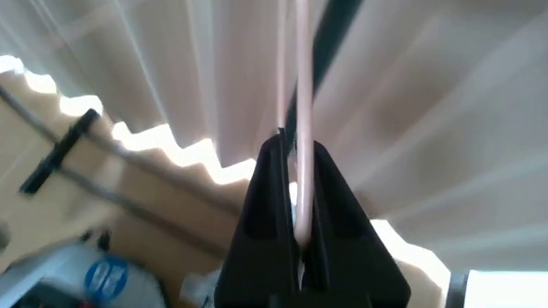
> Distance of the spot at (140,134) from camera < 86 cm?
No.
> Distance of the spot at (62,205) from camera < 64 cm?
No.
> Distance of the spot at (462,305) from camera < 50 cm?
No.
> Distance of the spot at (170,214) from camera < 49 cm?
No.
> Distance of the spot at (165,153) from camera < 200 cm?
Yes.
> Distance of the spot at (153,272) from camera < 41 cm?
No.
